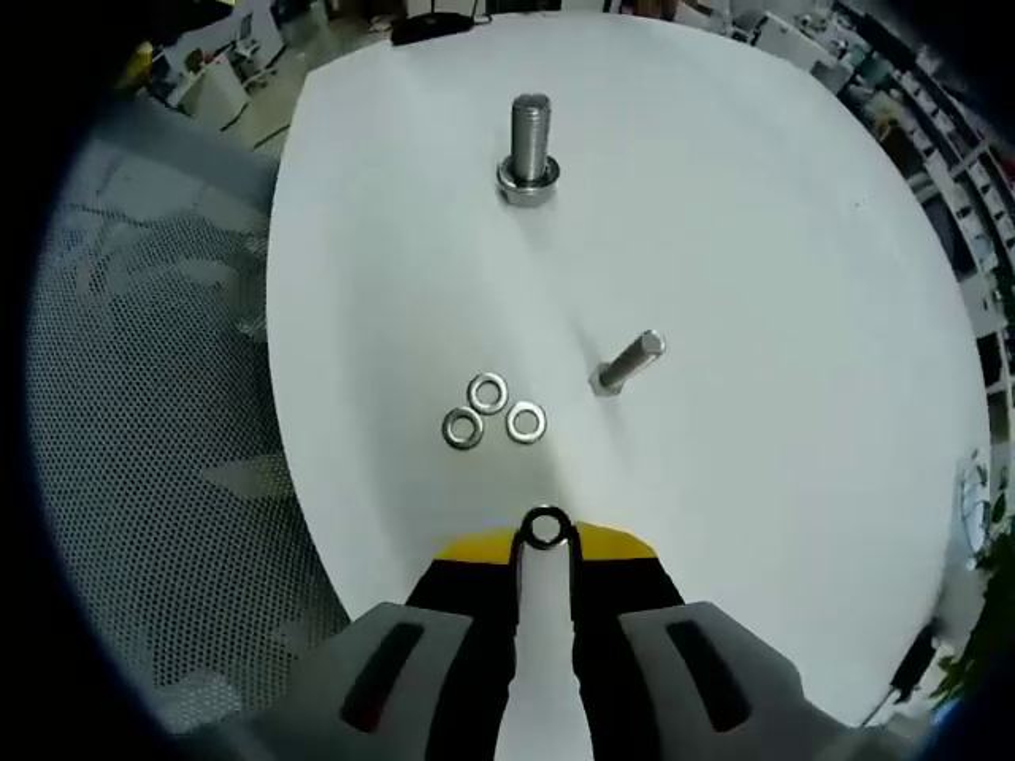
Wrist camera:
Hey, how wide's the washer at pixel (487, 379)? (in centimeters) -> Maybe 2.0 cm.
